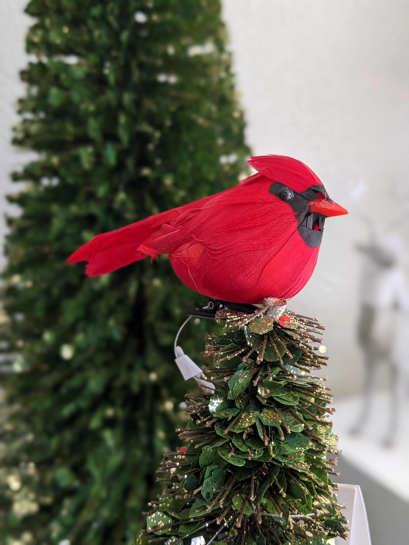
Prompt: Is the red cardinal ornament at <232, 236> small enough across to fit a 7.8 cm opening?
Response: Yes.

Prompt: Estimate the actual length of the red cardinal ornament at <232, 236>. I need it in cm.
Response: 14.0 cm.

